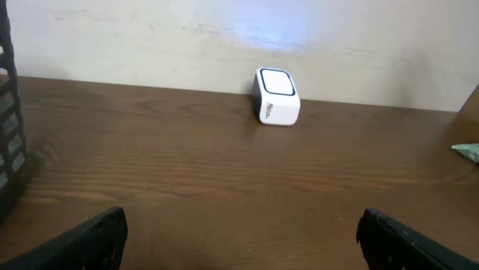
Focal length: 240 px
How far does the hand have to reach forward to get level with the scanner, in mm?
414
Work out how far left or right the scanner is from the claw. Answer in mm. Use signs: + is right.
+73
